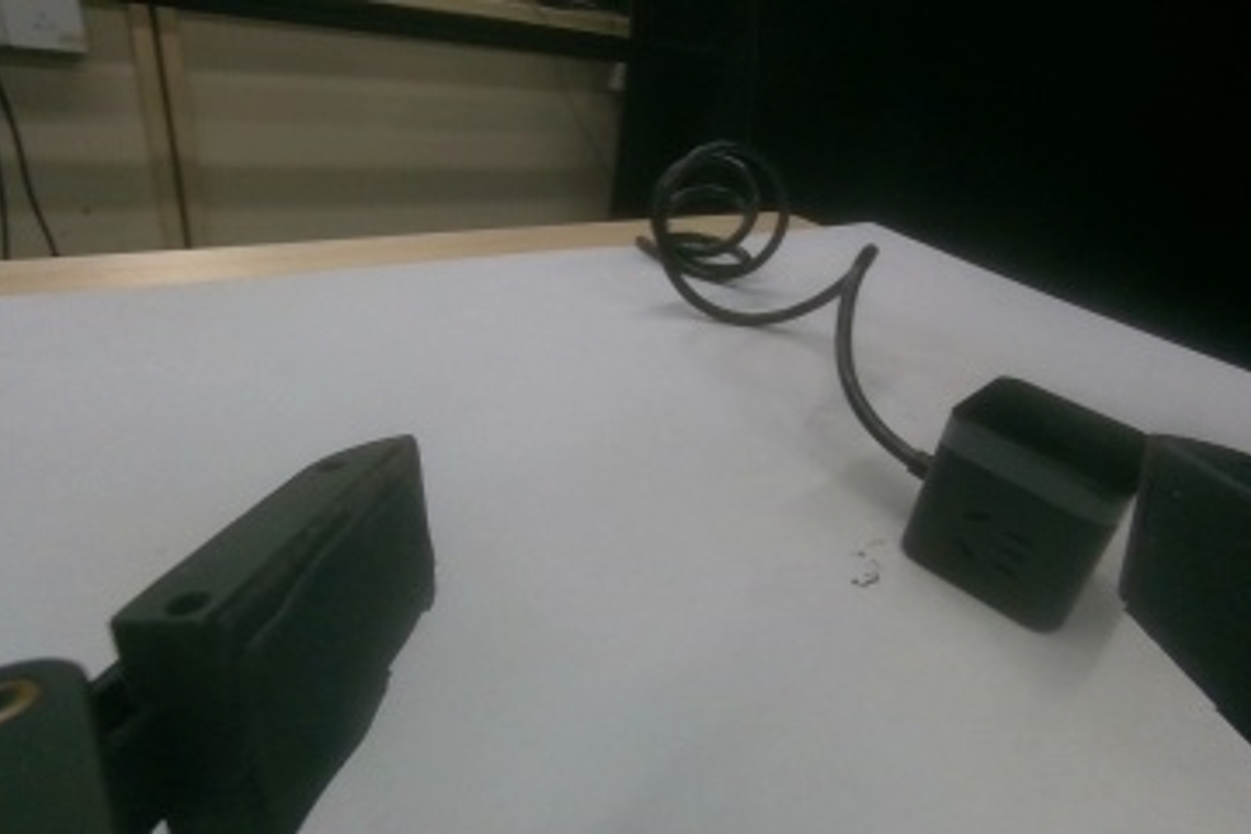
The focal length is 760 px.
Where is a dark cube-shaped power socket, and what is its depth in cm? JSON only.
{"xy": [1033, 474], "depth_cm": 23.0}
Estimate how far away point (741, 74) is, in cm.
149.8
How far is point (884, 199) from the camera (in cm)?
113.8
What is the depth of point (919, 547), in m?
0.261
